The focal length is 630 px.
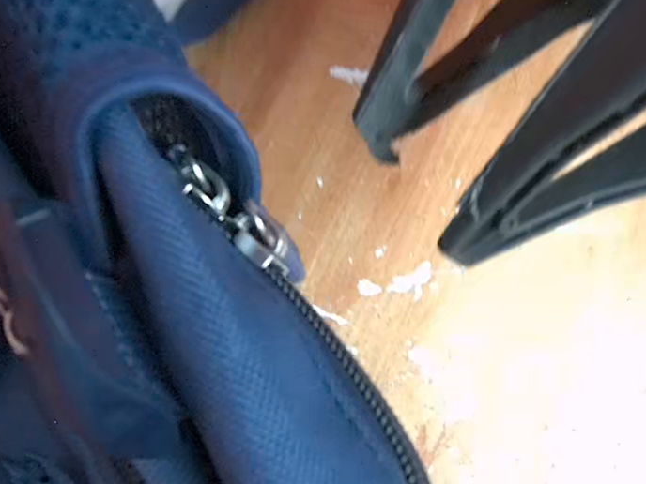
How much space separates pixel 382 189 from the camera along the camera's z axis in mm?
287

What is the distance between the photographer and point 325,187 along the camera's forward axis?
0.289 meters

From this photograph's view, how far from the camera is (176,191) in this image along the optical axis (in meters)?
0.088

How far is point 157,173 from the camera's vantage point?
88mm

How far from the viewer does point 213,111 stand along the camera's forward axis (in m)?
0.094

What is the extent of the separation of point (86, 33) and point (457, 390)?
0.214 m

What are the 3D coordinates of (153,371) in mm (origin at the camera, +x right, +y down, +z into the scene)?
(-22, 16, 83)

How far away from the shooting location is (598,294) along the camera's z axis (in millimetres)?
271

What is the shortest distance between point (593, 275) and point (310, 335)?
22.0 cm

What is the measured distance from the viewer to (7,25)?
9.5 centimetres

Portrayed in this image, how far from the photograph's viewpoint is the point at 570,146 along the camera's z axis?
0.120 m

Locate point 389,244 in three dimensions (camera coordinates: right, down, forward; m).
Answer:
(0.031, 0.002, 0.281)

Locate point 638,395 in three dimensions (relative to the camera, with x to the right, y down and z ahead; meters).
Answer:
(0.138, 0.063, 0.260)

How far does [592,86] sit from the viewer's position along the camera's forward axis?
11.3 centimetres

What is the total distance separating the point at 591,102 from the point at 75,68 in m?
0.083
